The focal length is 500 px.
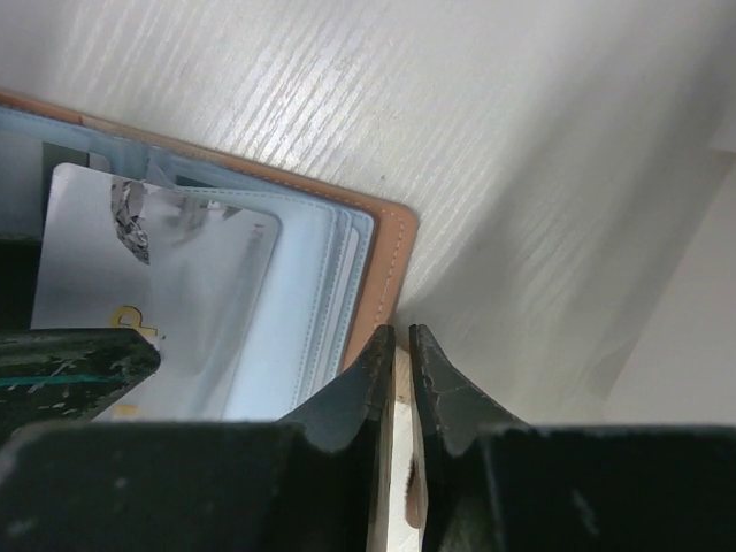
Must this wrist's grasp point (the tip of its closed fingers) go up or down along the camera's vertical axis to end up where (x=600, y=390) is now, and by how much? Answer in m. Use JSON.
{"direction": "down", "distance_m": 0.019}

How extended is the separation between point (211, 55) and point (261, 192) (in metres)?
0.039

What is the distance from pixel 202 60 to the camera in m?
0.140

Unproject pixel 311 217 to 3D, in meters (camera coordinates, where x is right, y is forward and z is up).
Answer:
(-0.016, 0.143, 0.016)

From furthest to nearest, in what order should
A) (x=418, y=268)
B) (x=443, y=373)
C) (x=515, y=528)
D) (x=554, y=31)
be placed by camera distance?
(x=418, y=268), (x=554, y=31), (x=443, y=373), (x=515, y=528)

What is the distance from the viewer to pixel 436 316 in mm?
151

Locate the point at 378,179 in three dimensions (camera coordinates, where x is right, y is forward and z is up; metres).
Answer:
(0.003, 0.142, 0.027)

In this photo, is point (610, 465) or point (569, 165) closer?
point (610, 465)

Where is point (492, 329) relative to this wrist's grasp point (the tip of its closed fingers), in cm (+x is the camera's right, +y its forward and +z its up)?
(2.8, 0.1, 0.1)

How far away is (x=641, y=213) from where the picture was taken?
0.133m

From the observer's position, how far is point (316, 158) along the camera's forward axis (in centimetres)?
14.3

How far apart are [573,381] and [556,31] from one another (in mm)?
101

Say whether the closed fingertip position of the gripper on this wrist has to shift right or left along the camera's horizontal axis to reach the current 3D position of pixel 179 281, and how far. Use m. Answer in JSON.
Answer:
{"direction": "left", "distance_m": 0.062}

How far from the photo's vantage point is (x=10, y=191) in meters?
0.152

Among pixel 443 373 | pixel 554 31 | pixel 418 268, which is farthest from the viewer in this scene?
pixel 418 268

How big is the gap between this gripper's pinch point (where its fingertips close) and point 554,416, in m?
0.058

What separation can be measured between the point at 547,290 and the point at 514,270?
1.2 centimetres

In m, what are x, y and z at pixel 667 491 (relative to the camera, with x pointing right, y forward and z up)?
(0.019, 0.030, -0.014)

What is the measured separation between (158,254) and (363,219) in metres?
0.057

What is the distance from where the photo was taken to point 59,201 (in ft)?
0.444

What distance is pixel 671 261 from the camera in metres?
0.135

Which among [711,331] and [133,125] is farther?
[133,125]

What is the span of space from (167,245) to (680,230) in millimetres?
142

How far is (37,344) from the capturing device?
109mm

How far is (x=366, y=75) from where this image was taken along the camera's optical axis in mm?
134

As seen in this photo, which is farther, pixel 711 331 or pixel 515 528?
pixel 711 331

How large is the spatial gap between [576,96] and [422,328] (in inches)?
2.94
